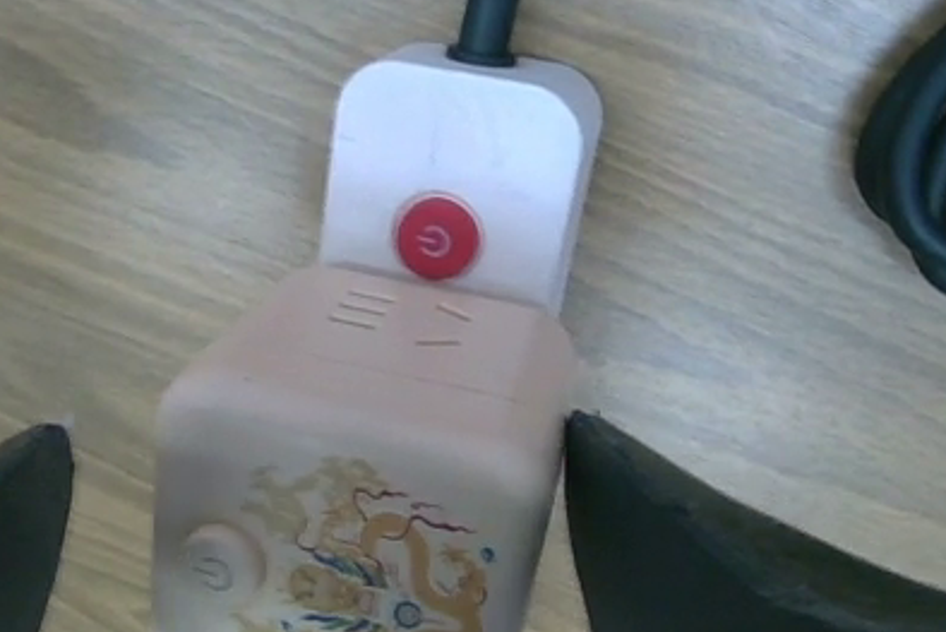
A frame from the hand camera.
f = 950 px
| gripper lateral delta to the plug @ (356, 541) | Right by 0.6cm |
